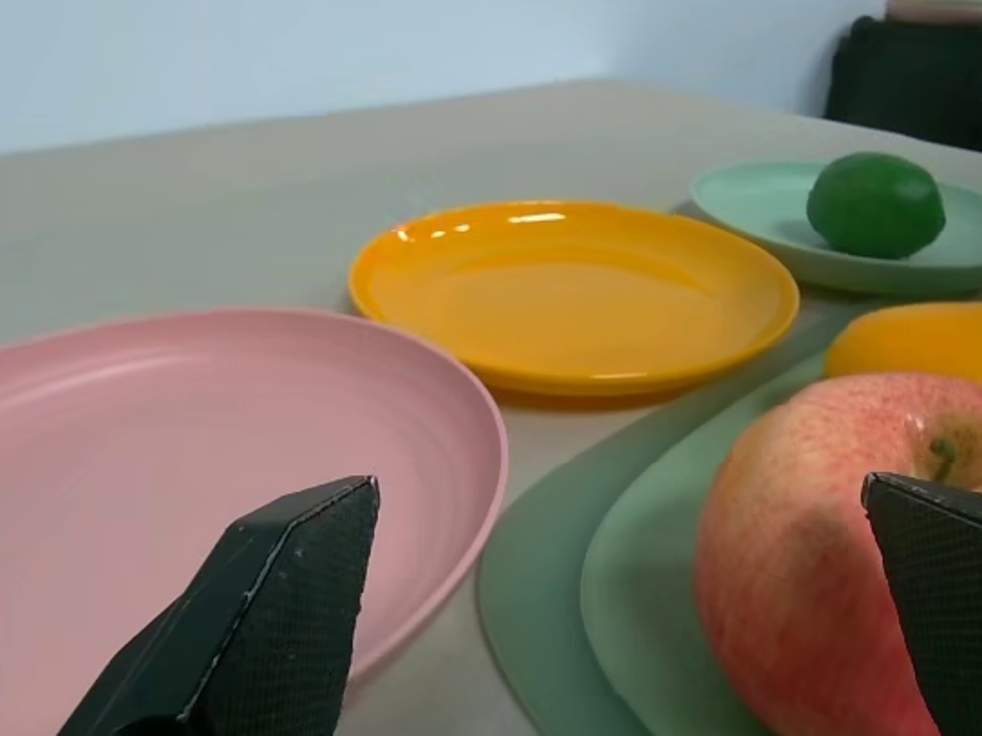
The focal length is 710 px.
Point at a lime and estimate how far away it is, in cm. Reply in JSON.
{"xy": [874, 203], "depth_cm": 34.8}
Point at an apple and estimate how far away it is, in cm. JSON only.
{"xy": [798, 610], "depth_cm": 11.2}
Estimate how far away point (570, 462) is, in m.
0.22
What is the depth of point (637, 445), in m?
0.23
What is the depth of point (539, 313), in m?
0.31
